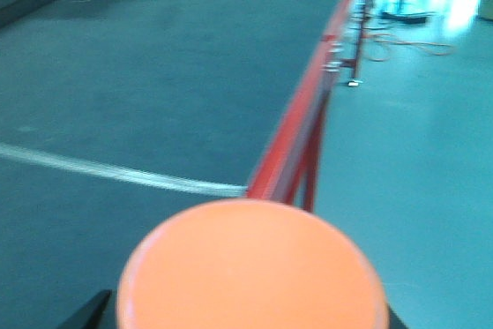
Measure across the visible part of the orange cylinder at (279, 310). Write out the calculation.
Actual size ≈ 4.9 cm
Endpoints: (115, 310), (387, 310)
Apparent size = 387 - 115 = 272 px
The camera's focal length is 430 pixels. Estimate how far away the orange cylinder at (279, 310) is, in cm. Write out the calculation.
Depth = focal length · actual size / apparent size = 430 · 4.9 / 272 = 7.7 cm
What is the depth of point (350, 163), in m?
2.253
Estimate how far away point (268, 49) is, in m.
0.920
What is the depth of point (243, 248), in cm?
8.8
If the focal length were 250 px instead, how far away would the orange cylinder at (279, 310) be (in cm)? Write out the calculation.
Depth = focal length · actual size / apparent size = 250 · 4.9 / 272 = 4.5 cm
